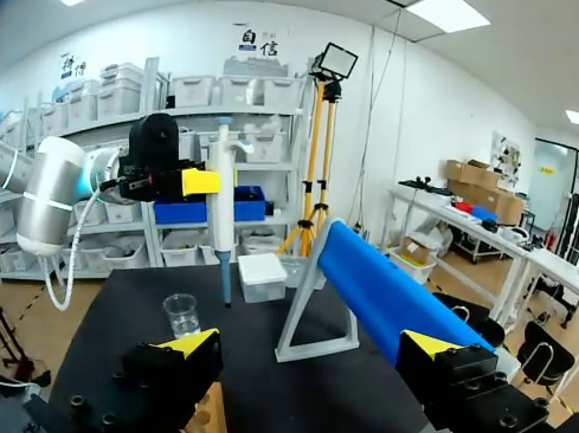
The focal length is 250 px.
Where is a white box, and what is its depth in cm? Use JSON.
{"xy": [263, 276], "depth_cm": 57.7}
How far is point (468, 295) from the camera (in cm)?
205.2
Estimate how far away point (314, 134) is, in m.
1.61
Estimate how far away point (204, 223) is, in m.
1.71
